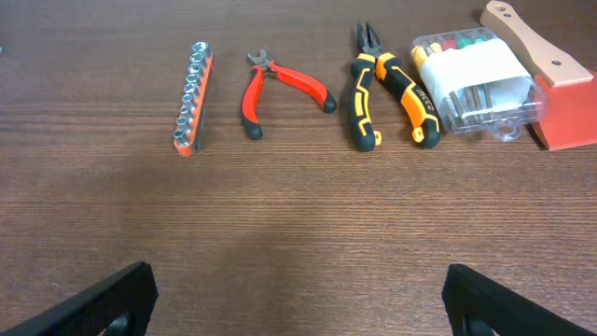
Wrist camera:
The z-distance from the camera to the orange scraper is 24.7 cm.
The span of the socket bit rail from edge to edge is 1.8 cm.
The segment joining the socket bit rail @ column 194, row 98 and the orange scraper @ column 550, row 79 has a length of 29.9 cm.
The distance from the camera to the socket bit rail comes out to 26.3 cm.
